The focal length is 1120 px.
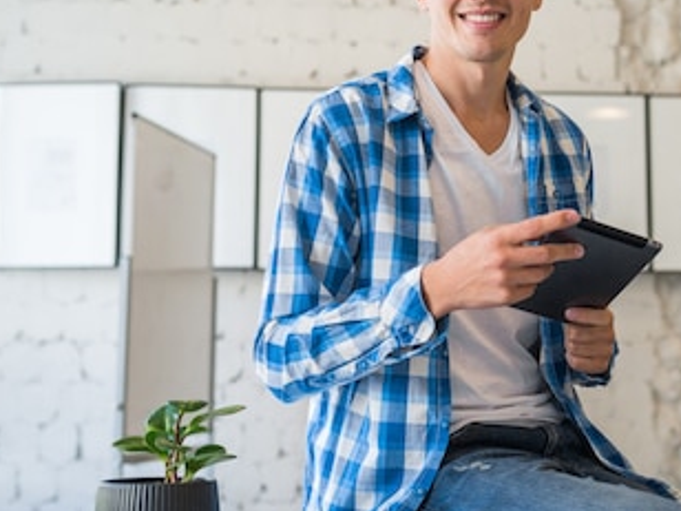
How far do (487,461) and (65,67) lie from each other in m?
3.02

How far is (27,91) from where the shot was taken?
393 centimetres

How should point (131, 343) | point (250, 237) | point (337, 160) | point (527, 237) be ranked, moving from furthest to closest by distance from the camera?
point (250, 237) → point (131, 343) → point (337, 160) → point (527, 237)

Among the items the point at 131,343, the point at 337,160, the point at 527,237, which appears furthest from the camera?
the point at 131,343

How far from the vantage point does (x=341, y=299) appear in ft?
4.60

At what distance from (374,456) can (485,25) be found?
592 millimetres

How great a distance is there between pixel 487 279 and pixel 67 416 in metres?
2.93

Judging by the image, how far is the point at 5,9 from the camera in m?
4.00

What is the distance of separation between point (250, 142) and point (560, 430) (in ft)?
8.47

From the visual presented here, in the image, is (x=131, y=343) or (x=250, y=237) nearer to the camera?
(x=131, y=343)

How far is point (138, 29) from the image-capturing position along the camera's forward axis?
13.0ft

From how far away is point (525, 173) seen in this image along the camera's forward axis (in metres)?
1.55

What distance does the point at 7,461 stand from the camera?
151 inches

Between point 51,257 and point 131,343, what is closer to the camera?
point 131,343

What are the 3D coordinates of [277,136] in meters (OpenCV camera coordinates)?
(-0.21, -0.41, 3.86)

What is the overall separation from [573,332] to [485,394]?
0.14 metres

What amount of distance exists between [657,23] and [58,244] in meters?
2.21

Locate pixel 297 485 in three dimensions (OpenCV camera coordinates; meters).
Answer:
(-0.14, 0.76, 3.78)

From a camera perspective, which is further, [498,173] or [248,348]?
[248,348]

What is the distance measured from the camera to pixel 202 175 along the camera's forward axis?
355cm

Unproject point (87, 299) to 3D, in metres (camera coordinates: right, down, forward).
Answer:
(-0.84, 0.15, 3.88)

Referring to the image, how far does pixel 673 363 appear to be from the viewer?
12.5 ft

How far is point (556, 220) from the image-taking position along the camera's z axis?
1132 millimetres
